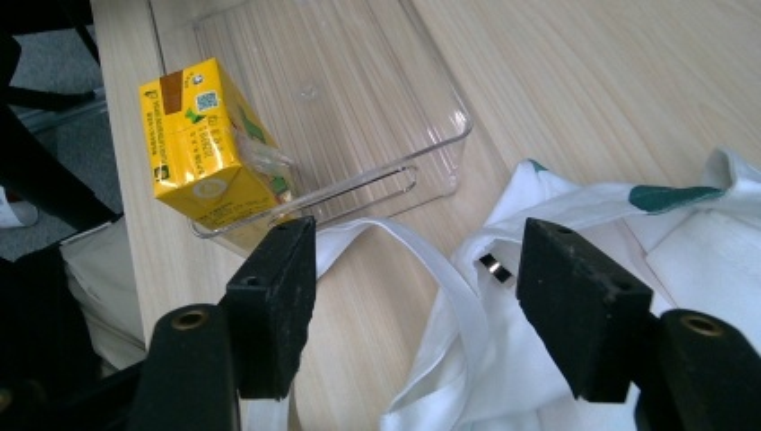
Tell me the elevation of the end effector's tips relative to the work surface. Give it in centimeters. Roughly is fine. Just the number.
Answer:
15
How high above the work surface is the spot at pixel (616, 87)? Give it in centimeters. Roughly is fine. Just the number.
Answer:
0
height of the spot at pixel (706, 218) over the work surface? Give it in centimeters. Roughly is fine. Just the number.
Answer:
5
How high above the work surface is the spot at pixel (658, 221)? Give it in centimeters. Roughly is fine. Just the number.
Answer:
4
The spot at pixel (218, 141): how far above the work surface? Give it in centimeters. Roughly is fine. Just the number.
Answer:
12
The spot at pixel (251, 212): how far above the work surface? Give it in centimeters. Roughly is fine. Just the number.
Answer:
8
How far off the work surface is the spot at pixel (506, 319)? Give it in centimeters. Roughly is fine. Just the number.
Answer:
2
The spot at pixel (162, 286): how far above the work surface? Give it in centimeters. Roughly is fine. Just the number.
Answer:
0
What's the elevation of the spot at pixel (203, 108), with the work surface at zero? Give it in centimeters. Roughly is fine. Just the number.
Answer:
12
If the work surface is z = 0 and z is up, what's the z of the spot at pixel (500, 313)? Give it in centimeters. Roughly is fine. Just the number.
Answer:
2
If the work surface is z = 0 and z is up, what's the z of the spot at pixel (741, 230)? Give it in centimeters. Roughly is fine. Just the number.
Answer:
5
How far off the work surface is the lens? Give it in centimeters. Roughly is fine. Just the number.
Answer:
25
